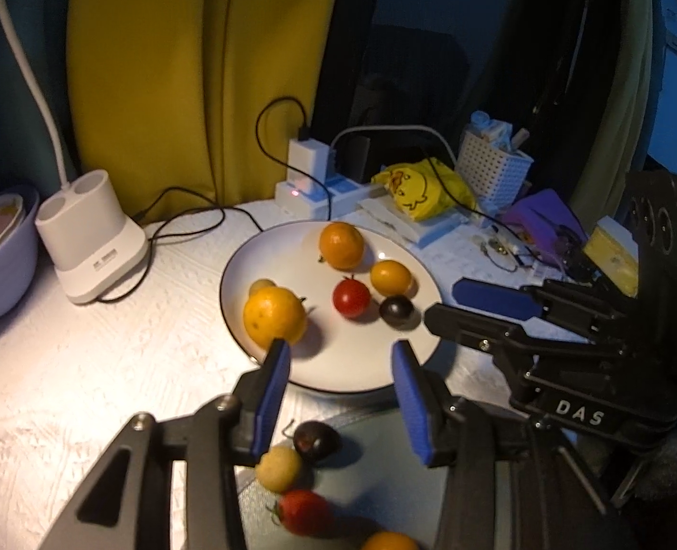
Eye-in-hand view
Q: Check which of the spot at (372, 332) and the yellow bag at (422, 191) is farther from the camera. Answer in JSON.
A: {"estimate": "yellow bag at (422, 191)"}
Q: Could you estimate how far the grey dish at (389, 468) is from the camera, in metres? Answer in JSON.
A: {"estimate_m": 0.150}
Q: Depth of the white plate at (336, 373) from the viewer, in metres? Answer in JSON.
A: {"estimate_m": 0.194}
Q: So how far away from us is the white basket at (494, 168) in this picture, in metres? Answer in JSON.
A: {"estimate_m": 0.378}
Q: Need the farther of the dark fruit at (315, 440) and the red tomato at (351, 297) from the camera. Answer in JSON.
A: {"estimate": "red tomato"}
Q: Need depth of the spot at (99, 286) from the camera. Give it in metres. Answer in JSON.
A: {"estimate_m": 0.191}
